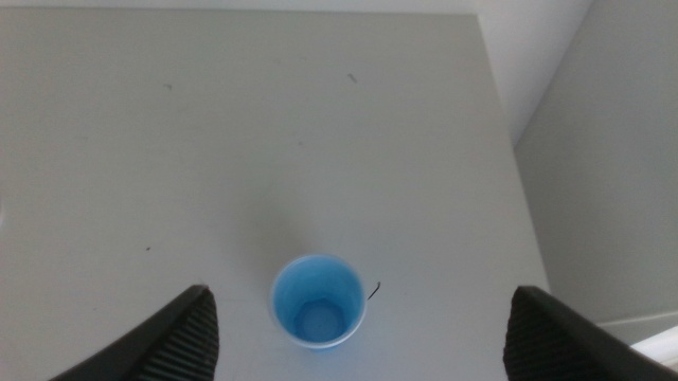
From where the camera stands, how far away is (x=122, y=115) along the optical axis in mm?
533

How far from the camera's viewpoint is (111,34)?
0.600m

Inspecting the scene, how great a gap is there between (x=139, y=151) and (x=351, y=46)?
279mm

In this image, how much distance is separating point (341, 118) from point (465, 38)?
20.2 centimetres

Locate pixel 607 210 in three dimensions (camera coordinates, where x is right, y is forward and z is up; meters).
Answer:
(0.330, 0.575, -0.020)

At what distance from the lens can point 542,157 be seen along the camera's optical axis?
732 millimetres

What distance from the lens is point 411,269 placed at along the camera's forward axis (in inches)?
17.38

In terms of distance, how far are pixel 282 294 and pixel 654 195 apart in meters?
0.398

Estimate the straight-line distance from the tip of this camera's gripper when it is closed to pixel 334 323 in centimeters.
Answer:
30.6

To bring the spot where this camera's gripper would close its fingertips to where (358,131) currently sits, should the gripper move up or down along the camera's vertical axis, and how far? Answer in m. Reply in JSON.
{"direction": "up", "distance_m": 0.099}

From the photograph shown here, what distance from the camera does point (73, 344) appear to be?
0.407 meters

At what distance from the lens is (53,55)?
58.1 cm

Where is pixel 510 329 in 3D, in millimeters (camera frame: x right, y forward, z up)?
(43, 117, -33)

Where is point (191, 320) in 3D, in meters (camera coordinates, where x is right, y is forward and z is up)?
(-0.029, 0.099, -0.026)

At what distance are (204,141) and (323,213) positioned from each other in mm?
155

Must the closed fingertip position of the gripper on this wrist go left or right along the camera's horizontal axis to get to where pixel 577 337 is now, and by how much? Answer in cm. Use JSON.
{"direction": "right", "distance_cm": 3.8}

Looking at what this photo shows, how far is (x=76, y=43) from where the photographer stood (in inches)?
23.28

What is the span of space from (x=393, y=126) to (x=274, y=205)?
0.526ft

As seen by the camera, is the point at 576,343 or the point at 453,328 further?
the point at 453,328

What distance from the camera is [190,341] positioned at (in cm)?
9.9

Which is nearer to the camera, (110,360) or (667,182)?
(110,360)

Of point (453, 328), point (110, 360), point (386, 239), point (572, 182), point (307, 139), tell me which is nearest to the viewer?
point (110, 360)

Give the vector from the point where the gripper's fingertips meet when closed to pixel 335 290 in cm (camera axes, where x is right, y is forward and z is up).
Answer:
(-0.5, 28.0, -4.9)

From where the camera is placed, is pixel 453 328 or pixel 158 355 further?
pixel 453 328

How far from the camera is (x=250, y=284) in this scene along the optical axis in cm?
43.4

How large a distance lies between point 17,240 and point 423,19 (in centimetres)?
52.0

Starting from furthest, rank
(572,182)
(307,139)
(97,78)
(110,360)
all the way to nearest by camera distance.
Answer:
(572,182) → (97,78) → (307,139) → (110,360)
